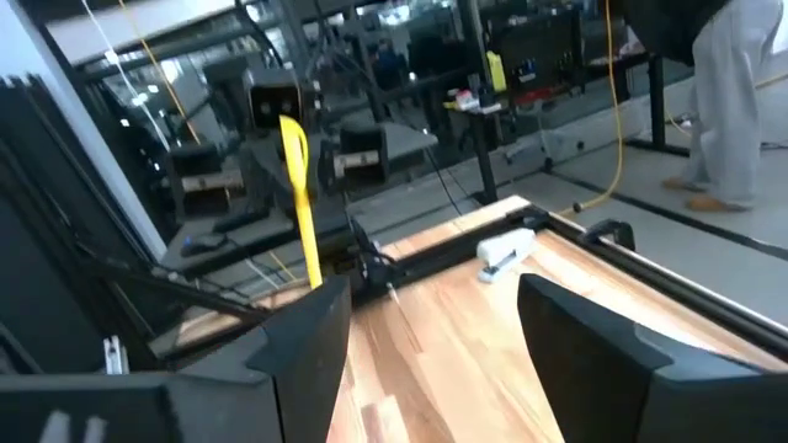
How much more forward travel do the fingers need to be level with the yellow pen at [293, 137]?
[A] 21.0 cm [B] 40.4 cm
A
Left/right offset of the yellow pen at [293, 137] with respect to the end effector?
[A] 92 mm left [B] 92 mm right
A
